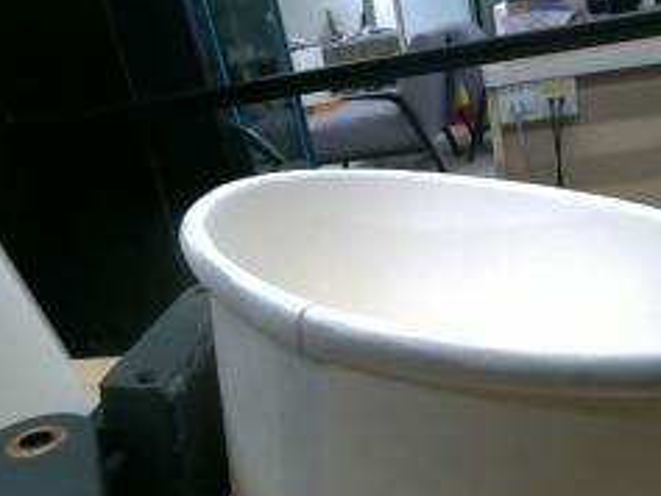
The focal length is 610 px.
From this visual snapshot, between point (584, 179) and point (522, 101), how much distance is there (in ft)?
0.765

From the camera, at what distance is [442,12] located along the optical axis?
416.8cm

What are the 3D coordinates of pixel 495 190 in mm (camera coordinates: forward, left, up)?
(110, -31, 11)

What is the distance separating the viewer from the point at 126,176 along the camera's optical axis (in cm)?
132.8

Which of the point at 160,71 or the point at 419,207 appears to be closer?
the point at 419,207

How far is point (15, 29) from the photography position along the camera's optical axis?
1289 mm

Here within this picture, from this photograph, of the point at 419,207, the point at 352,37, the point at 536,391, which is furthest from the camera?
the point at 352,37

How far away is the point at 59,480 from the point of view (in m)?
0.060

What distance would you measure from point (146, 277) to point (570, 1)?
1.240 m

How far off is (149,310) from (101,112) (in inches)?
17.61

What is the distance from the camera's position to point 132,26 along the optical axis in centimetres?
129.9

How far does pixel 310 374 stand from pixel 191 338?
0.030 metres

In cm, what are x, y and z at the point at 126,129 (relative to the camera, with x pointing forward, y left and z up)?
(128.3, 40.0, 23.5)

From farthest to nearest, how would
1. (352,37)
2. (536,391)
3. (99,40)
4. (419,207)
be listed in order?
(352,37)
(99,40)
(419,207)
(536,391)

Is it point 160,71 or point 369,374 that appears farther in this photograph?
point 160,71

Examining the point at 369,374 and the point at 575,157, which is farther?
the point at 575,157

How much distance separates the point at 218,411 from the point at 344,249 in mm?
34

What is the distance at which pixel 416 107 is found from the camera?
3.368 meters

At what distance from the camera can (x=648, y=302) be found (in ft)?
0.287

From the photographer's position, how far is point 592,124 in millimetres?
1306

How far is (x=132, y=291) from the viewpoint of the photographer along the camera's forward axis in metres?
1.423

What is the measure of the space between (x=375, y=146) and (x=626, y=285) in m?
3.180

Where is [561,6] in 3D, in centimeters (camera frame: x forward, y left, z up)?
(152.1, -59.6, 62.0)
